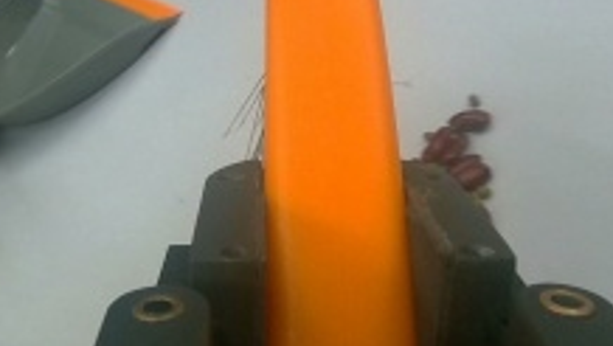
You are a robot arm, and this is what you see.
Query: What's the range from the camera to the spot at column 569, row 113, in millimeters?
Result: 239
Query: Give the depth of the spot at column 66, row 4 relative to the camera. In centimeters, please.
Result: 47.9
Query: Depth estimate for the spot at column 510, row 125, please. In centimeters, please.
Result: 24.7
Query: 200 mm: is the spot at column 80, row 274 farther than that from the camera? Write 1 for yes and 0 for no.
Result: 1
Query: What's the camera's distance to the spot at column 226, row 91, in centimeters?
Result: 34.0
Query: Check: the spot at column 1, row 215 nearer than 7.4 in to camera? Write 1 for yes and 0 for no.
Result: 0
